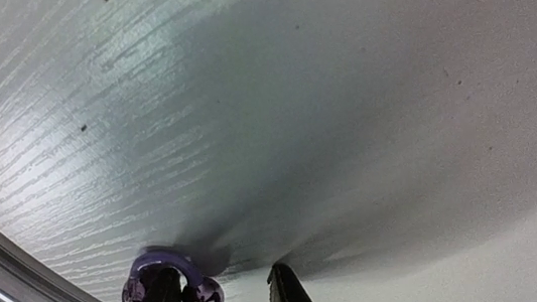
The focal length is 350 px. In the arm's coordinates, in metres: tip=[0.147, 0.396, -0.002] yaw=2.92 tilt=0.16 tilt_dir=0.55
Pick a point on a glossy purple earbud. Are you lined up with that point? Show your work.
Glossy purple earbud: at (202, 297)
Going straight down, the gripper lands at: (225, 284)
Gap right in the image: about -0.007 m
Gap up in the image: about -0.001 m
Image right, in the arm's axes = (cos(yaw), sin(yaw)) = (cos(2.92), sin(2.92)) = (-0.976, 0.220)
Image up, in the arm's axes = (-sin(yaw), cos(yaw)) = (-0.220, -0.976)
Move = gap right * image right + gap up * image up = -0.007 * (-0.976, 0.220) + (-0.001) * (-0.220, -0.976) = (0.007, -0.001) m
Goal = tip + move = (0.147, 0.396) + (0.007, -0.001) = (0.154, 0.395) m
Length of the move = sqrt(0.007^2 + (-0.001)^2) = 0.007 m
Lined up (within 0.02 m)? 0.007 < 0.02, so yes
